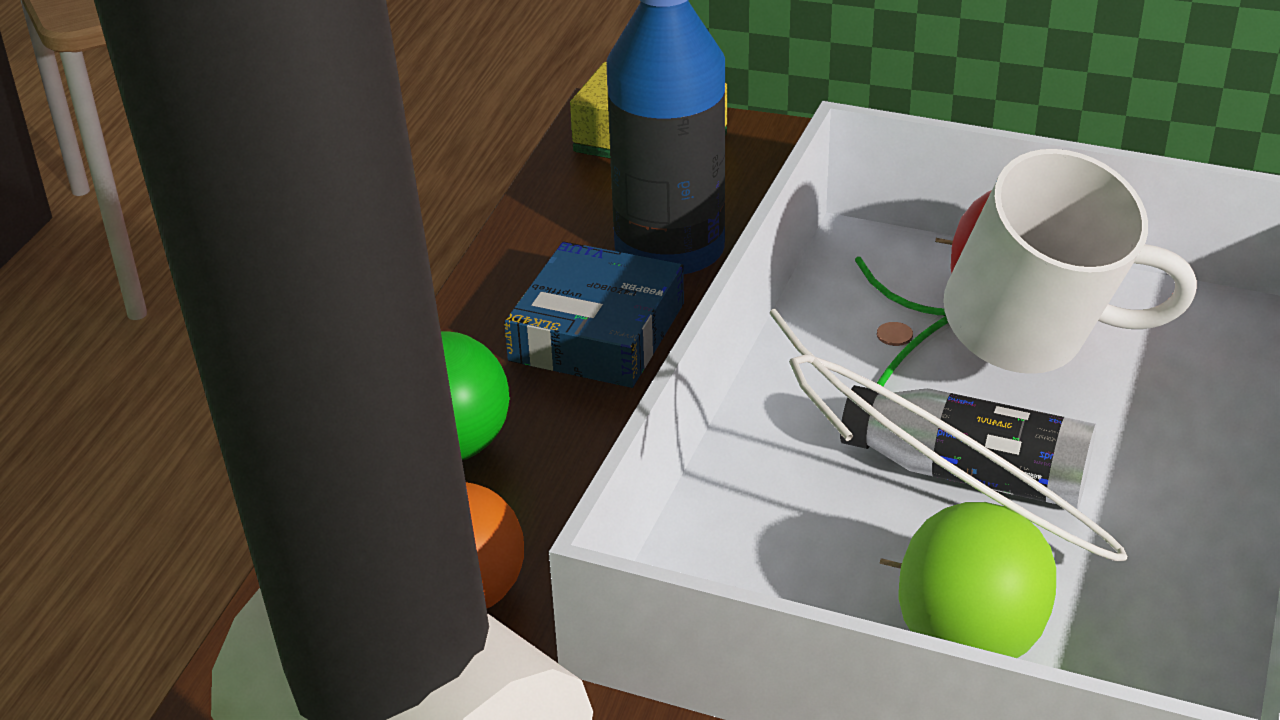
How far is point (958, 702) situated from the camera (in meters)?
0.698

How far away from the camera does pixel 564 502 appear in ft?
2.856

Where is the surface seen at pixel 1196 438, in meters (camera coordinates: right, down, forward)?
(0.283, 0.040, 0.890)

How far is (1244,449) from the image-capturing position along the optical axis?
88.3 cm

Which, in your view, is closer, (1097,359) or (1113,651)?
(1113,651)

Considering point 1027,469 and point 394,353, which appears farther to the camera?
point 1027,469

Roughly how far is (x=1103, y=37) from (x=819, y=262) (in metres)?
0.433

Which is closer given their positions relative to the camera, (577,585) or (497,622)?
(497,622)

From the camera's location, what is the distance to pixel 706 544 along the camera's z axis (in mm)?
840

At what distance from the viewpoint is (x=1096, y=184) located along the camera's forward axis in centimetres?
85.7

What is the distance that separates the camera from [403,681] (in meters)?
0.542

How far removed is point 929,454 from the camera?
749mm

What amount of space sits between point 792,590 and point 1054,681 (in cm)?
16.8

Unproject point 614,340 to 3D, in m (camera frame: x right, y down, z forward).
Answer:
(-0.013, -0.010, 0.927)

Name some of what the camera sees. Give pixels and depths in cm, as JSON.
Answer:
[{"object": "mug", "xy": [1041, 293], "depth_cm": 82.5}]

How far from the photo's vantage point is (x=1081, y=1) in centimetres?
131.4

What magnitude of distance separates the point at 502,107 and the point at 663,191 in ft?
6.748

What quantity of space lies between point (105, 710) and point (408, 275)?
164.0 cm
